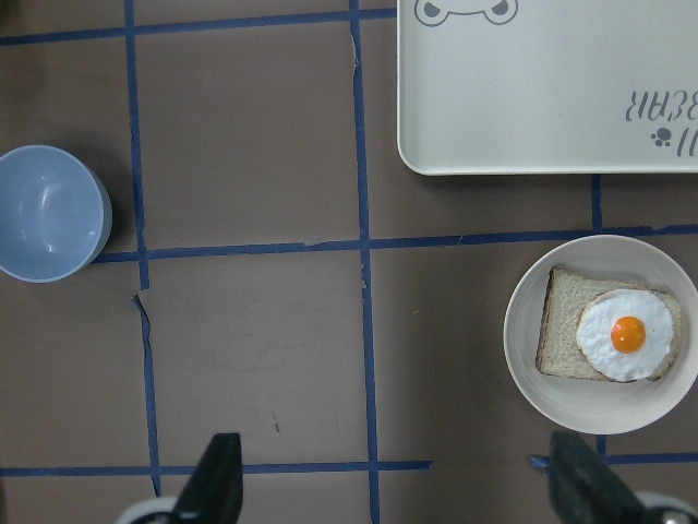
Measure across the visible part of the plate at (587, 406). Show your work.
Real size ≈ 20.0 cm
Edges: (600, 235), (600, 433)
Size in the image = 433 - 235 = 198 px
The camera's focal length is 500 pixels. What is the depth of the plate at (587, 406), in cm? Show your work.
Distance = focal length · real size / size in the image = 500 · 20.0 / 198 = 50.5 cm
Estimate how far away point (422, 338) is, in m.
0.536
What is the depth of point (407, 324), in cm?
53.6
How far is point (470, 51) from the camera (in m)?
0.518
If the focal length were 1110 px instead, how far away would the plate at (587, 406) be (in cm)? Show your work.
Distance = focal length · real size / size in the image = 1110 · 20.0 / 198 = 112.1 cm
